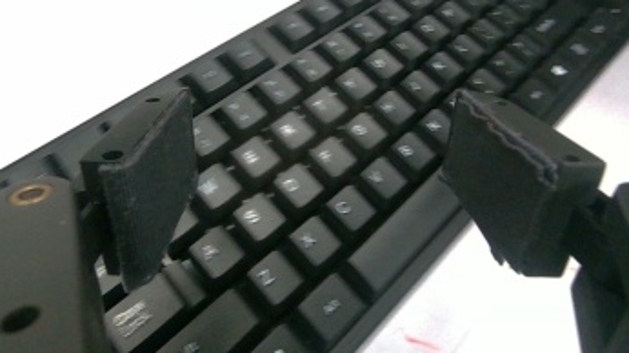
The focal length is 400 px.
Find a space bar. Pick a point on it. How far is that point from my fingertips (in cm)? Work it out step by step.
Where the fingertips would meet: pixel (312, 135), depth: about 10.8 cm
Space bar: pixel (380, 257), depth: about 14.0 cm
Ahead = object depth - fingertip depth = 14.0 - 10.8 = 3.2 cm
Right of the fingertips: about 2.6 cm
Down from the fingertips: about 4.2 cm
Straight-line distance = sqrt(ahead^2 + right^2 + down^2) = sqrt(3.2^2 + 2.6^2 + 4.2^2) = 5.9 cm
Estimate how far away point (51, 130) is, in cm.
16.6
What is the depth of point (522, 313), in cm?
15.4
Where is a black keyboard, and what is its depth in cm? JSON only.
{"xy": [324, 217], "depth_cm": 14.6}
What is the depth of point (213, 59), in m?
0.17
